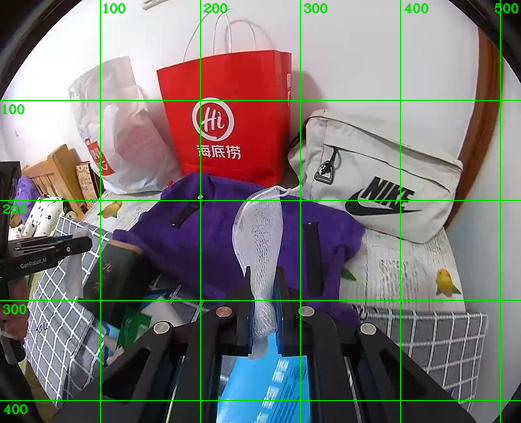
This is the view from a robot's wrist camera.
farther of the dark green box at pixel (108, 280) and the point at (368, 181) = the point at (368, 181)
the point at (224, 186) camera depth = 0.39 m
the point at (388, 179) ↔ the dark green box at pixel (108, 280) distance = 0.44 m
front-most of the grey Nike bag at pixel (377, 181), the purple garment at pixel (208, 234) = the grey Nike bag
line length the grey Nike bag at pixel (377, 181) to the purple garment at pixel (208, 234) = 0.29 m
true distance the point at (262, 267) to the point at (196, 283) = 0.15 m
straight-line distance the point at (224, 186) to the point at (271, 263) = 0.30 m
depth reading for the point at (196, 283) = 0.23 m
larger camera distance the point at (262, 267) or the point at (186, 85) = the point at (186, 85)
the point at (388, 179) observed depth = 0.27 m
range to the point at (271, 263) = 0.12 m
